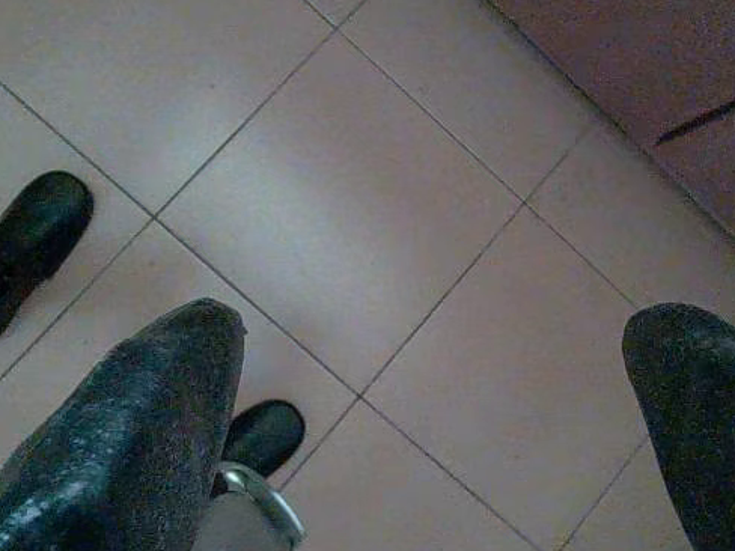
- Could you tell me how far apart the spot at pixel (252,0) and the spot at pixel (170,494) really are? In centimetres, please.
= 69.6
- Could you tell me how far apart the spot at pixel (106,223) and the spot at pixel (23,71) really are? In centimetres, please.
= 18.1
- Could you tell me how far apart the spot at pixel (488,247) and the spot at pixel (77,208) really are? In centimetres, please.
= 44.2
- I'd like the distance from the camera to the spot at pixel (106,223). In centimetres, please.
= 64.1
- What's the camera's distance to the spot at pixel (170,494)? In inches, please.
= 2.8
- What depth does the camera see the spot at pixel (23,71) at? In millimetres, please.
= 642
